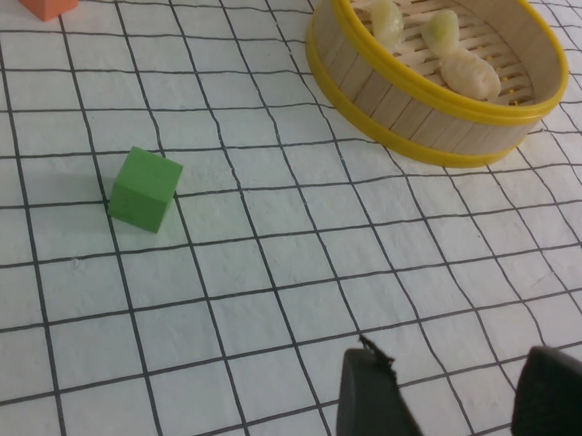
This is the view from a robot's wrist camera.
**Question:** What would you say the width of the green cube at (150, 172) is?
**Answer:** Best guess: 3.7cm.

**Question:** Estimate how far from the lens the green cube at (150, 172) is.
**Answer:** 37.7cm, roughly.

